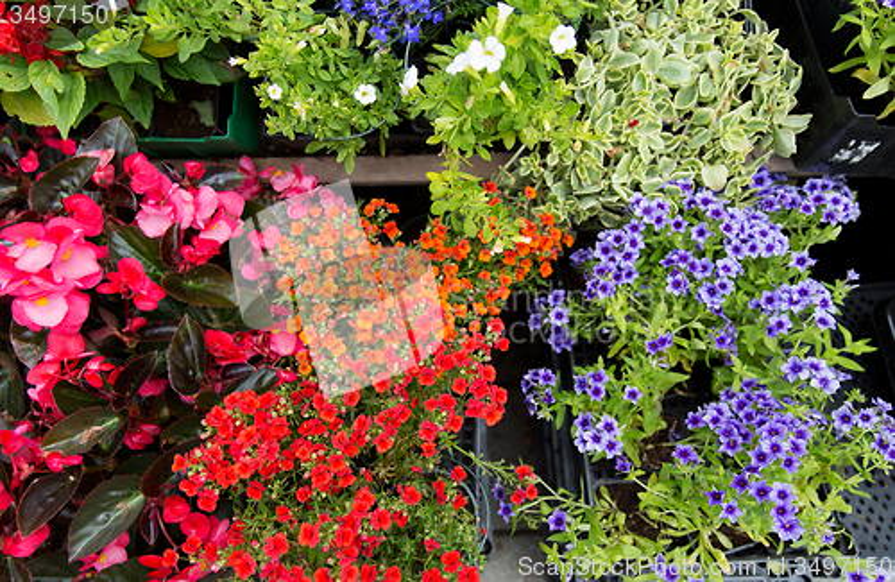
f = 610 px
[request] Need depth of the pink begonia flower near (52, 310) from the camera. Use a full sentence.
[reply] The pink begonia flower near (52, 310) sits 46.5 centimetres from the camera.
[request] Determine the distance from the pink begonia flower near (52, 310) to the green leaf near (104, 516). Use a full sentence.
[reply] Measured in 3D, the distance from the pink begonia flower near (52, 310) to the green leaf near (104, 516) is 16.5 centimetres.
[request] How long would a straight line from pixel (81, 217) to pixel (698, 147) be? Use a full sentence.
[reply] The vector from pixel (81, 217) to pixel (698, 147) has a length of 60.2 centimetres.
